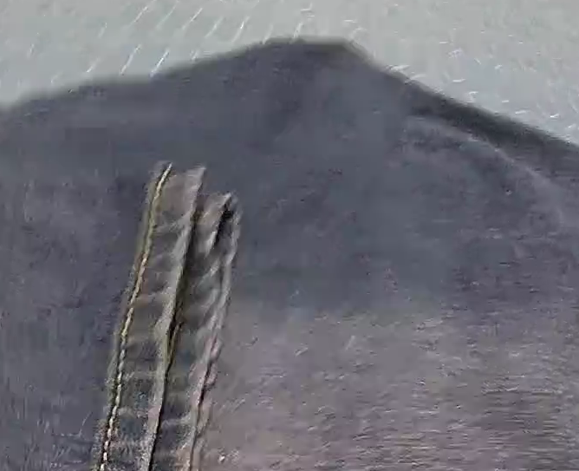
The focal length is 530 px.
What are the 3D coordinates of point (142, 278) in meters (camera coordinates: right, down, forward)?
(-0.037, 0.011, 0.133)

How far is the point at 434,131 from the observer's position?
19.0 cm

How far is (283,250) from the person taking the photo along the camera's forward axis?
0.484 feet

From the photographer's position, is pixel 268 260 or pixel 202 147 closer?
pixel 268 260

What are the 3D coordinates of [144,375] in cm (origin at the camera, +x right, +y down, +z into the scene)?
(-3.3, 3.1, 11.4)

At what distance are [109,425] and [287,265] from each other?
6.3cm

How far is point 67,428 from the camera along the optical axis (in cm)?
10.4

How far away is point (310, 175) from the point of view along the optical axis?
0.169m

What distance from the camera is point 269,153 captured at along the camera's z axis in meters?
0.175

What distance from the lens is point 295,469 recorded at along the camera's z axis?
0.105m

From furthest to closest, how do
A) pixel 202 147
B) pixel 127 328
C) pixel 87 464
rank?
pixel 202 147 > pixel 127 328 > pixel 87 464

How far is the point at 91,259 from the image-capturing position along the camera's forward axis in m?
0.137

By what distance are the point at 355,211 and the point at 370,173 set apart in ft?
0.063

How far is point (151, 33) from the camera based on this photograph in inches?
8.99

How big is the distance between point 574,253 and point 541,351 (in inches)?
1.74

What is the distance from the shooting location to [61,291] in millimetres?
130

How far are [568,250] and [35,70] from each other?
0.711ft

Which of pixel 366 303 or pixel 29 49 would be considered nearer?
pixel 366 303

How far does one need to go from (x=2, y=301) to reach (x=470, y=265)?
5.15 inches

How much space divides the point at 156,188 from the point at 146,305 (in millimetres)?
42

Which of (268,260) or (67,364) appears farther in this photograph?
(268,260)

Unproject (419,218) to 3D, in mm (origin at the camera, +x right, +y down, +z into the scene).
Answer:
(40, -7, 161)

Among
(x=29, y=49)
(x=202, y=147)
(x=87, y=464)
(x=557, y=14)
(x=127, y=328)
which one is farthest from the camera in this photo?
(x=557, y=14)
